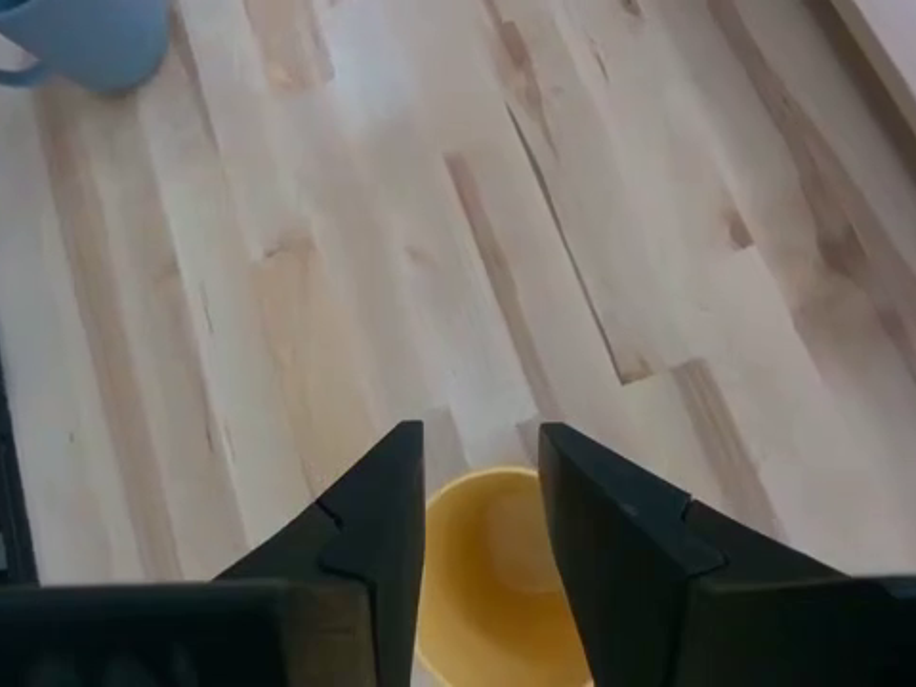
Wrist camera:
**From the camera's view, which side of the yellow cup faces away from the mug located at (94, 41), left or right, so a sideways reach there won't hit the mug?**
right

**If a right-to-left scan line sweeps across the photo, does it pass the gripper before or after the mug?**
before

